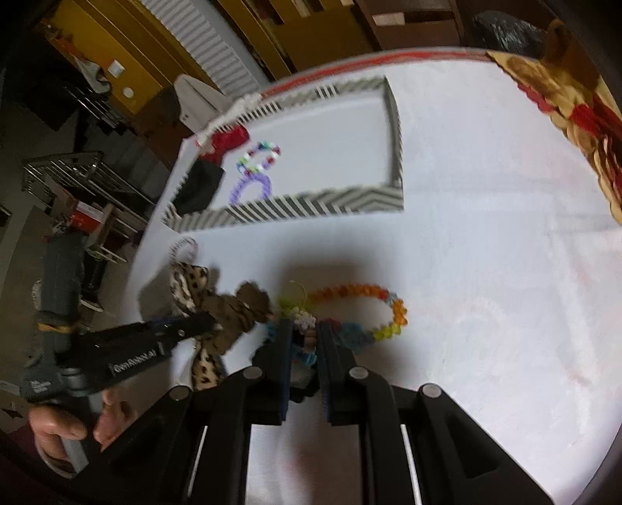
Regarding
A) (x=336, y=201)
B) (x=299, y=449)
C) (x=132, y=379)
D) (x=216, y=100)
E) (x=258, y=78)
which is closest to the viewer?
(x=299, y=449)

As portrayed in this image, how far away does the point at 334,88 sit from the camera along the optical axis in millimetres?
282

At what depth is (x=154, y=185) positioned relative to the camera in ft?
6.824

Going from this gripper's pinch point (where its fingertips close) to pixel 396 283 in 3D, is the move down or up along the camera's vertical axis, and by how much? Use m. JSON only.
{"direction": "up", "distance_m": 0.023}

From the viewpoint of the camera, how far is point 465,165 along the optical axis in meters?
0.182

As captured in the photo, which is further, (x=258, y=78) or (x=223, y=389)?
(x=258, y=78)

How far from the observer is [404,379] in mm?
141

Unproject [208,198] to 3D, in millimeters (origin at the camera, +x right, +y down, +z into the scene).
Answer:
(-134, -98, 319)

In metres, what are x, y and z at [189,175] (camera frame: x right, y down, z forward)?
(-0.169, -0.139, 0.317)

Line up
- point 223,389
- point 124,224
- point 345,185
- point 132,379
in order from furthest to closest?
point 124,224, point 132,379, point 345,185, point 223,389

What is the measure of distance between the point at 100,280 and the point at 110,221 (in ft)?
3.941

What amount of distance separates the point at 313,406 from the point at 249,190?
26.0 centimetres

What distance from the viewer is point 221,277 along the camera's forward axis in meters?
0.256

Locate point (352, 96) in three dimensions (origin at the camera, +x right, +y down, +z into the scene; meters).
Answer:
(0.079, -0.256, 0.287)

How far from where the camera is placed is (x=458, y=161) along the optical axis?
18.7 centimetres

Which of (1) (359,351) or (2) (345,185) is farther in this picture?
(2) (345,185)

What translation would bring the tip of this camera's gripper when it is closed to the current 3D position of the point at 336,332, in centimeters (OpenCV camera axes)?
(2.6, 1.4, 4.5)

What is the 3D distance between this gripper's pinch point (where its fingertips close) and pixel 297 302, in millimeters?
74

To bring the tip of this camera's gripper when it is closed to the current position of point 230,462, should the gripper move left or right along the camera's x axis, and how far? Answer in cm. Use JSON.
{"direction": "left", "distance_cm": 1.8}

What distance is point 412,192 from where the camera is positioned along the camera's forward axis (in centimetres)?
19.7

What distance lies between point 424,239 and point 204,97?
1.062 metres

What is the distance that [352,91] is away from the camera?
0.913 feet

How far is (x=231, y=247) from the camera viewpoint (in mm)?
268

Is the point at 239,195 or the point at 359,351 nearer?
the point at 359,351

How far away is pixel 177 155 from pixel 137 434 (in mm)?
1290

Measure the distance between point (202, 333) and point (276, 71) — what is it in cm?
112.5

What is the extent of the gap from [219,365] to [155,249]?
26.9 centimetres
